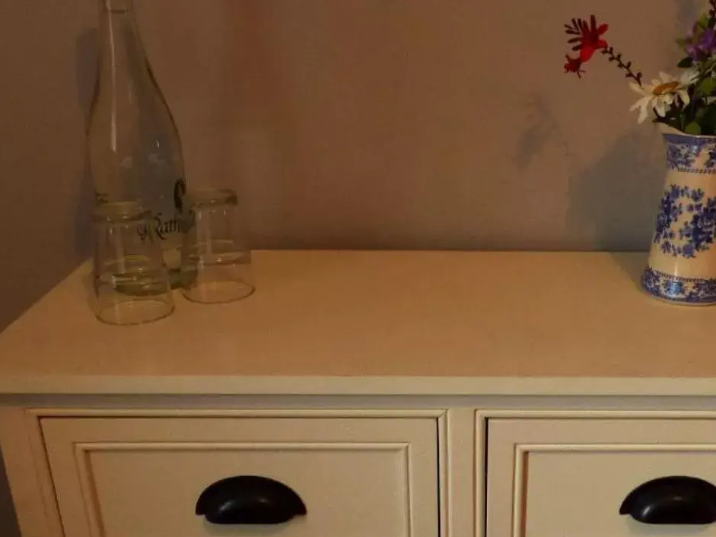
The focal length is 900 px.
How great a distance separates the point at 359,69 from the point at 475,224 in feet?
0.81

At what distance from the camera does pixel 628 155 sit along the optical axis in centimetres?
115

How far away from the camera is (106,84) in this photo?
108cm

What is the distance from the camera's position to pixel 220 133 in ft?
3.94

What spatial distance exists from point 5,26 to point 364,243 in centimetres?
51

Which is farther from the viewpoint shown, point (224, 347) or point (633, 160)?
point (633, 160)

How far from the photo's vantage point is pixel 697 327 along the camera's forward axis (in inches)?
35.8

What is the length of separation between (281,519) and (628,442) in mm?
356

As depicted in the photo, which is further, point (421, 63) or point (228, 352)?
point (421, 63)

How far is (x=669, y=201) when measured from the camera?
38.1 inches

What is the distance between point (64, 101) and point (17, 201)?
6.0 inches

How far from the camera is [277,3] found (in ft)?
3.76

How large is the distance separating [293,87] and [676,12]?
486 millimetres

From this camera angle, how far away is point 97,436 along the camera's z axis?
2.97ft

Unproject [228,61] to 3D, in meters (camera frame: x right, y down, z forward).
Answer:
(-0.15, -0.25, 1.17)

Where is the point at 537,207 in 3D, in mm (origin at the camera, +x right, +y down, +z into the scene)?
(240, -81, 1183)

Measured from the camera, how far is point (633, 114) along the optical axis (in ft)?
3.73

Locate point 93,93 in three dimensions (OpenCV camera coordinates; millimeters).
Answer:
(-317, -210, 1175)

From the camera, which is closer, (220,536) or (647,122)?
(220,536)

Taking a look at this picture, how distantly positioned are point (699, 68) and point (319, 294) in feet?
1.59

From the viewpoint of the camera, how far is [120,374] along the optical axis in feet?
2.83
